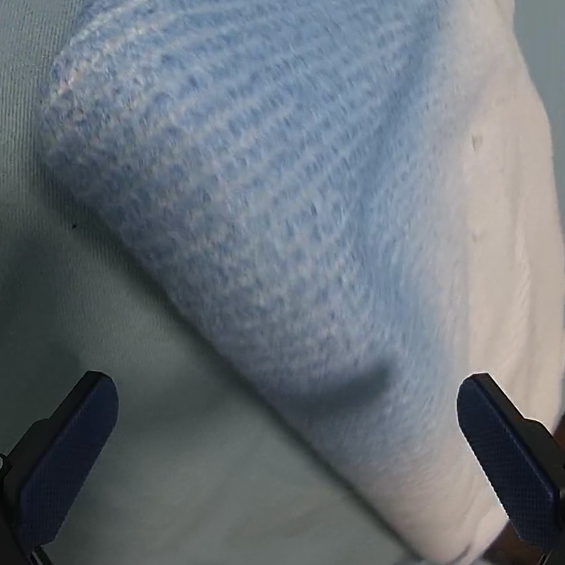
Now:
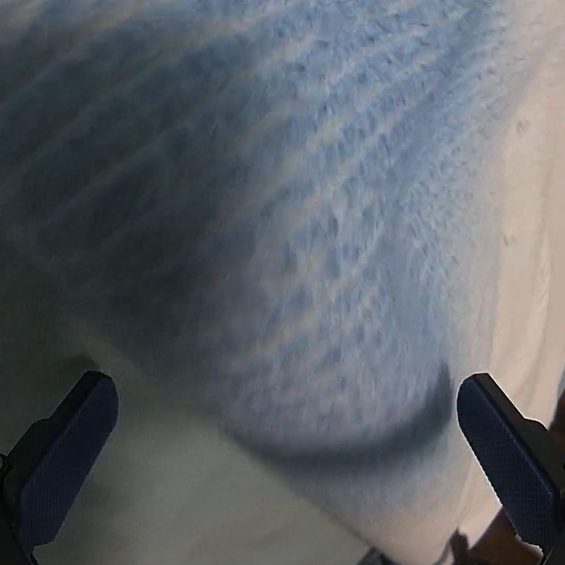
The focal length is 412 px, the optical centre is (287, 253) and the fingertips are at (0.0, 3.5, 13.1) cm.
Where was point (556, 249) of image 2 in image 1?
[533, 245]
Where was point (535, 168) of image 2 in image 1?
[496, 174]
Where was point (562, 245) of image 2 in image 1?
[540, 243]
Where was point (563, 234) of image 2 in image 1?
[539, 232]
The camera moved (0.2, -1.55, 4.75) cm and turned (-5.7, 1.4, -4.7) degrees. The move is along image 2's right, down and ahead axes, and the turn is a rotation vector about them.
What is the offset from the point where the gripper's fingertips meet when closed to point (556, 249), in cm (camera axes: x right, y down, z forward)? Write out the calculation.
In image 1: (533, 245)
Lens distortion: too large to triangulate
Estimated depth ~ 26.1 cm
Right of the camera ~ 20.1 cm
Down from the camera ~ -0.3 cm
Offset = (right, down, depth) - fingertips = (20.1, -0.3, 26.1) - (0.0, 3.5, 13.1) = (20.1, -3.8, 13.0) cm
Between the fingers? no
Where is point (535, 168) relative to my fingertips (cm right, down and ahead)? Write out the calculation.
In image 1: (496, 174)
Lens distortion: too large to triangulate
Estimated depth ~ 19.5 cm
Right of the camera ~ 13.7 cm
Down from the camera ~ -4.7 cm
Offset = (right, down, depth) - fingertips = (13.7, -4.7, 19.5) - (0.0, 3.5, 13.1) = (13.7, -8.2, 6.4) cm
Between the fingers? no
